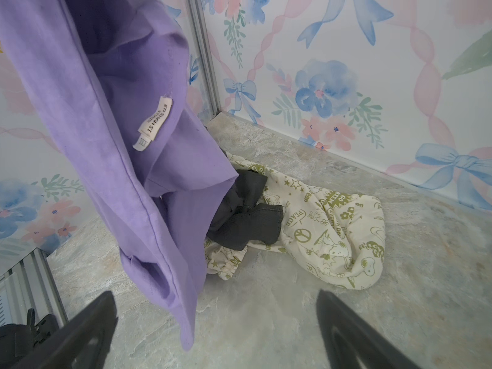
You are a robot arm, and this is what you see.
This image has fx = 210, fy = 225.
1. State which side of the image the dark grey garment at pixel (243, 220) should be moved toward to align with the gripper.
Left
2. Imagine someone sliding the cloth at pixel (331, 235) over to the dark grey garment at pixel (243, 220). Right or left, in the image?
Left
3. Is it true that advancing the gripper 6 inches would make its fingertips overshoot the cloth at pixel (331, 235)? Yes or no?
No
